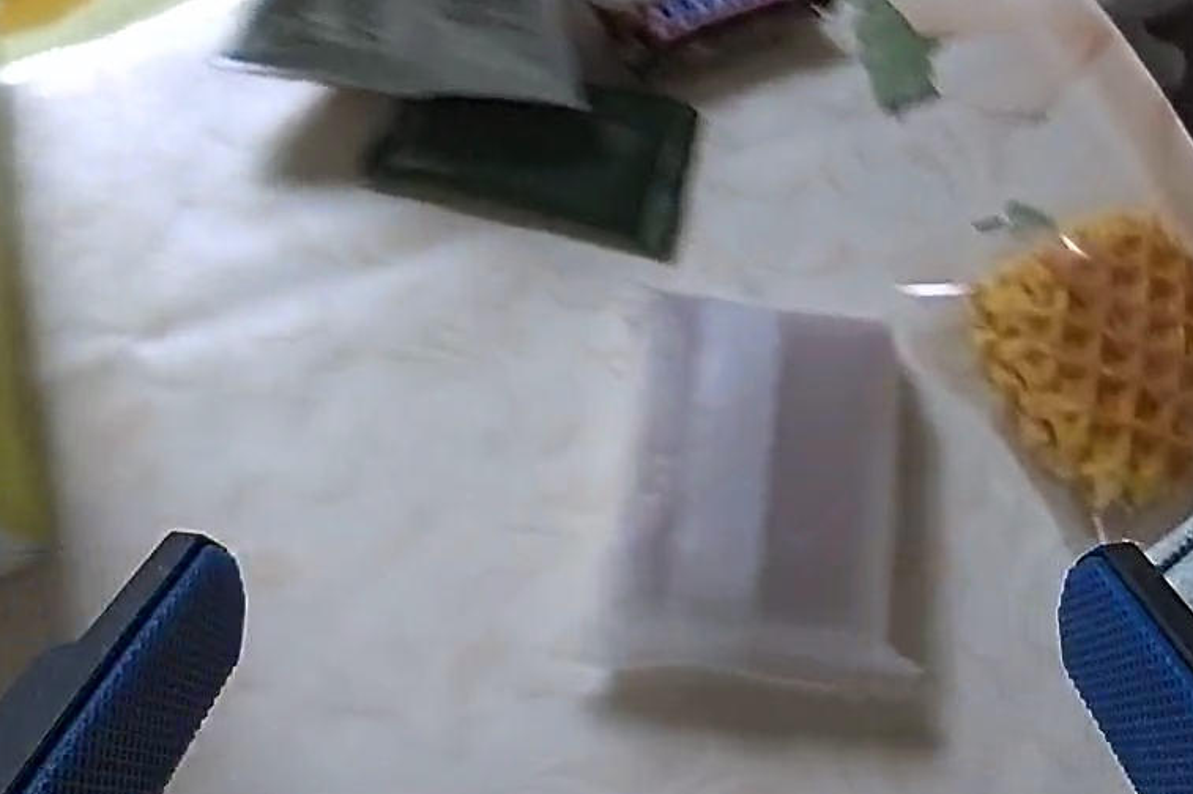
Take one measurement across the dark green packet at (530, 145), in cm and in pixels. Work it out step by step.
True size ≈ 9.5 cm
Edges: (390, 110), (685, 184)
Apparent size = sqrt((685 - 390)^2 + (184 - 110)^2) = 304 px
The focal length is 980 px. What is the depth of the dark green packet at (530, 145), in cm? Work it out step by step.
Depth = focal length * true size / apparent size = 980 * 9.5 / 304 = 30.6 cm
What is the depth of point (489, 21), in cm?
26.7
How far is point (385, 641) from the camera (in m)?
0.221
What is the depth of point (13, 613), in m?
0.211
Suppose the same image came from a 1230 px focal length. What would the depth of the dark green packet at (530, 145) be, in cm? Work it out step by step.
Depth = focal length * true size / apparent size = 1230 * 9.5 / 304 = 38.4 cm
